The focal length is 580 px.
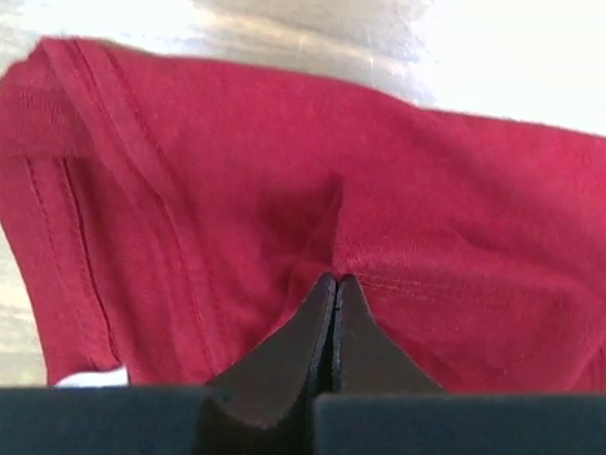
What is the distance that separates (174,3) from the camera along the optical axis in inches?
6.46

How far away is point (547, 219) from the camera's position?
0.185 meters

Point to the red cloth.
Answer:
(477, 223)

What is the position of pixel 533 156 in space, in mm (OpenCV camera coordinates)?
(74, -23, 179)

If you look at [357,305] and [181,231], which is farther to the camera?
[181,231]

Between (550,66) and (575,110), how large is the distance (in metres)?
0.018

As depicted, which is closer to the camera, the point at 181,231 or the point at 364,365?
the point at 364,365

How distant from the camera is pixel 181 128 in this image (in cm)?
16.2

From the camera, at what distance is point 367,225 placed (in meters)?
0.177

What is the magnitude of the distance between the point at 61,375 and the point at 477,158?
14.7cm

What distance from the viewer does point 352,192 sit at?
0.176 meters

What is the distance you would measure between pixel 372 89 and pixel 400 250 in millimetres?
49

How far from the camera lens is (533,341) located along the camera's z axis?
0.637ft

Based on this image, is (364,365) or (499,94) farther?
(499,94)

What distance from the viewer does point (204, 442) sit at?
1.59 inches

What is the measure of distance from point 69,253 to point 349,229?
83mm

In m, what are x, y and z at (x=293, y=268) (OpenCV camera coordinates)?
(-0.003, 0.013, 0.184)

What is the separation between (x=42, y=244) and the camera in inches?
6.95
